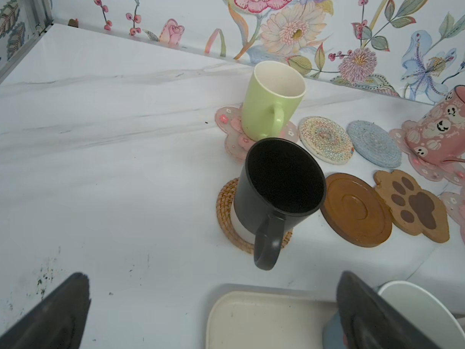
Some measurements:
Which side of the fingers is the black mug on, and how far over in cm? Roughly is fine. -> 9 cm right to line up with the black mug.
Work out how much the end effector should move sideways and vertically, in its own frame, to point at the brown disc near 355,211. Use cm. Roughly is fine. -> To center the brown disc near 355,211 on the tool axis, the gripper moves 22 cm right and 17 cm down.
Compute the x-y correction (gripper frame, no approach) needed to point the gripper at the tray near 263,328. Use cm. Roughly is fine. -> To center the tray near 263,328 on the tool axis, the gripper moves 5 cm right and 20 cm down.
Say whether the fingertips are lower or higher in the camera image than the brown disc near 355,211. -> In the camera image, the fingertips appear lower than the brown disc near 355,211.
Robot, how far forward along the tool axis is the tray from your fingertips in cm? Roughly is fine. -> Approximately 10 cm.
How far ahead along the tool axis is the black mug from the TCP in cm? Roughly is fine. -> Approximately 20 cm.
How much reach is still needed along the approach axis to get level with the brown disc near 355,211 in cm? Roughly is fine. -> It's 24 cm.
